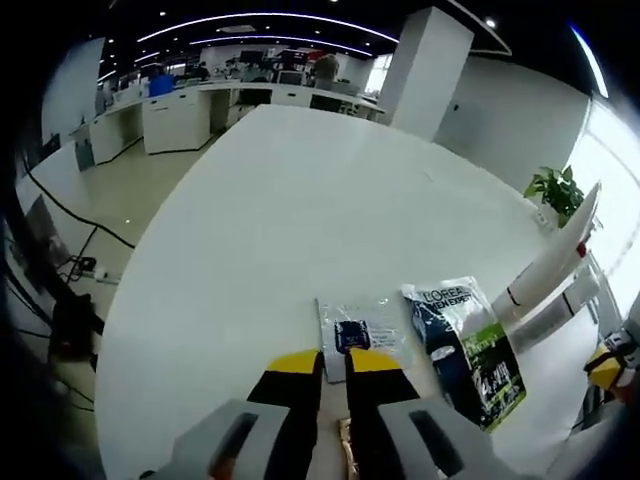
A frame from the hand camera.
- How far back from the lens is the white table at (300, 220) (cm)?
= 19.9
- Which is the closer of the two, the point at (315, 278) or the silver sachet at (356, 335)?
= silver sachet at (356, 335)
- The point at (175, 323) closer than the point at (266, 109)? Yes or no?
= Yes
